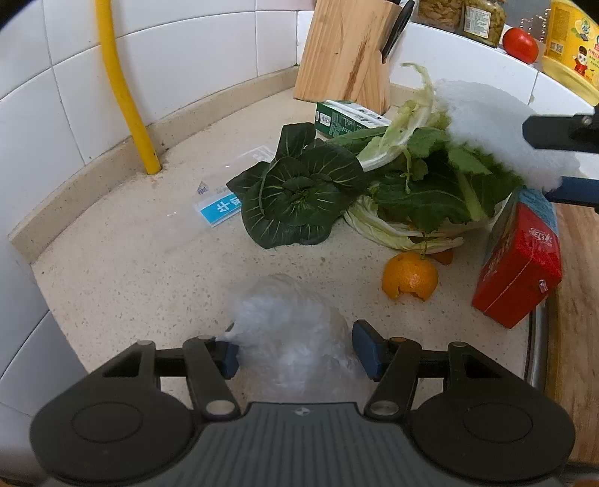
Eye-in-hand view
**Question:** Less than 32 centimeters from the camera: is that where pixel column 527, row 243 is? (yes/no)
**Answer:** Yes.

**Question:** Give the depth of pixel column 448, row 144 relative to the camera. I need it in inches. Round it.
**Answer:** 5

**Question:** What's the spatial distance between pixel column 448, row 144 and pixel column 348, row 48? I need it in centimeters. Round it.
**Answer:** 30

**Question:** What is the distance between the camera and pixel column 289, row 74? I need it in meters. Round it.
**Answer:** 0.46

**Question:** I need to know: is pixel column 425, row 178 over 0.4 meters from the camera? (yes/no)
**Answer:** No.

